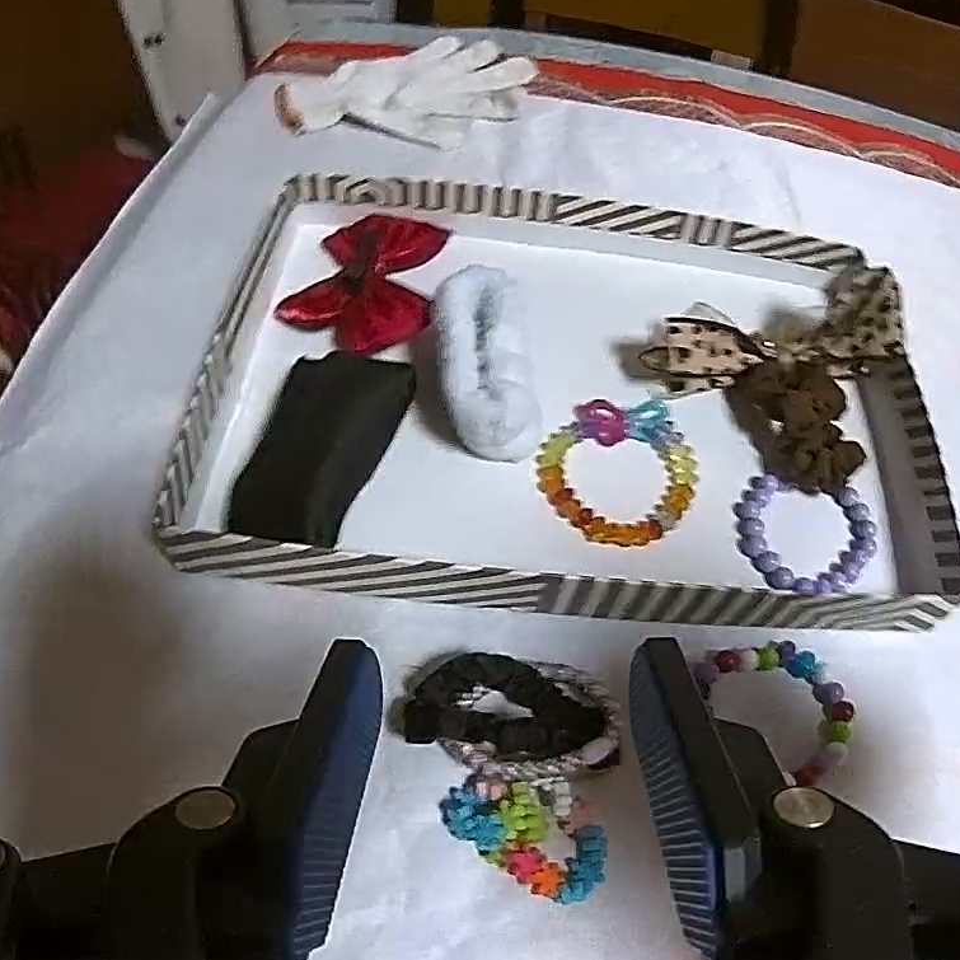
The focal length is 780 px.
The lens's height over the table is 280 millimeters.
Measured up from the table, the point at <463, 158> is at 0 millimeters.
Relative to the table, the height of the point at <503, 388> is 42 millimeters.
